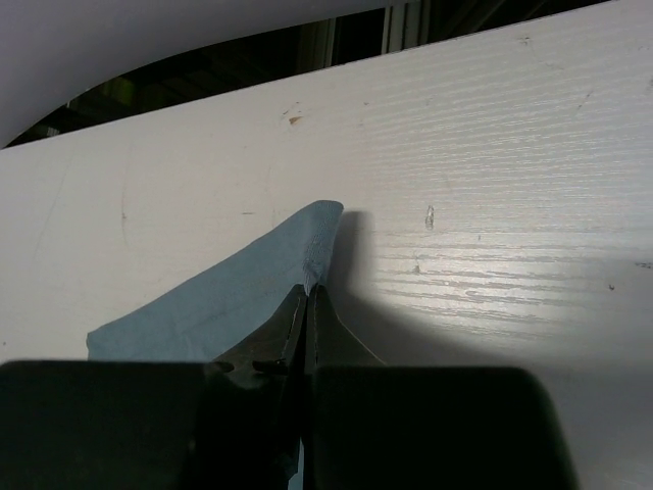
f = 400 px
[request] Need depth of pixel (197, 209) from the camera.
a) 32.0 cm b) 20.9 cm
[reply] b) 20.9 cm
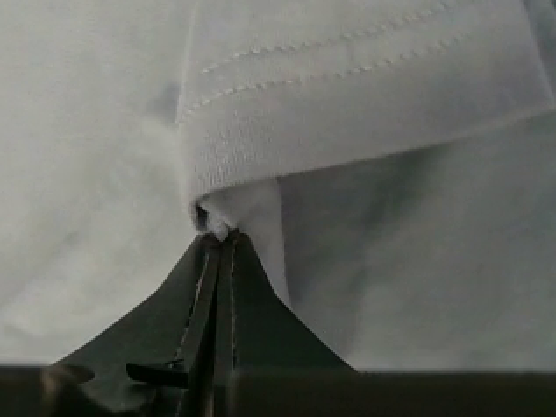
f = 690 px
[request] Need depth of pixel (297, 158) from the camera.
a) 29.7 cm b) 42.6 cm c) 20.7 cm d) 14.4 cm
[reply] d) 14.4 cm
